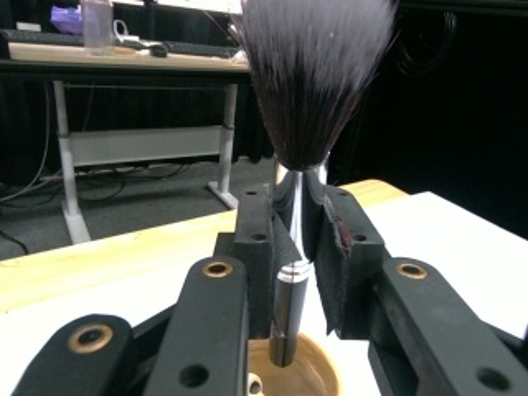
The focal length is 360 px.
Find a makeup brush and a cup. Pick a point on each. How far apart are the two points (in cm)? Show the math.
Makeup brush: pixel (312, 101), depth ~ 7.6 cm
Cup: pixel (98, 17), depth ~ 97.1 cm
Offset in the image plane ~ 65.2 cm
Depth offset = 97.1 - 7.6 = 89.5 cm
Total distance = sqrt(offset in the image plane**2 + depth offset**2) = sqrt(65.2**2 + 89.5**2) = 110.7 cm
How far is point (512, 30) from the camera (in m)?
1.079
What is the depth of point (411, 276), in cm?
7.0
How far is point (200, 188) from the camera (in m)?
2.021
